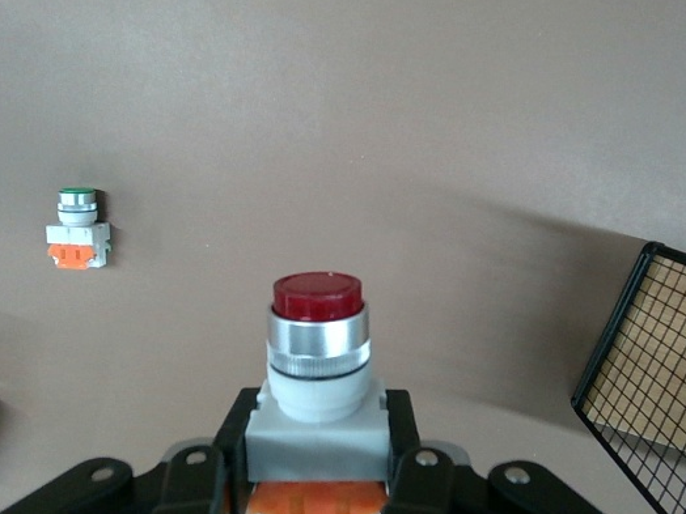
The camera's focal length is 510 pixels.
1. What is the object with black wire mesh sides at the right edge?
A wire mesh basket
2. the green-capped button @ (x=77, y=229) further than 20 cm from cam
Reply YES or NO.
YES.
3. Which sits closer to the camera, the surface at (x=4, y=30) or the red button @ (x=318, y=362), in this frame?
The red button @ (x=318, y=362).
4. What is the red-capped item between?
The black gripper's fingers
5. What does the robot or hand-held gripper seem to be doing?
It seems to be holding a push button, perhaps to move it to another spot.
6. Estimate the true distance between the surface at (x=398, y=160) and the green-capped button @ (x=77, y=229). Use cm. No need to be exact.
26 cm.
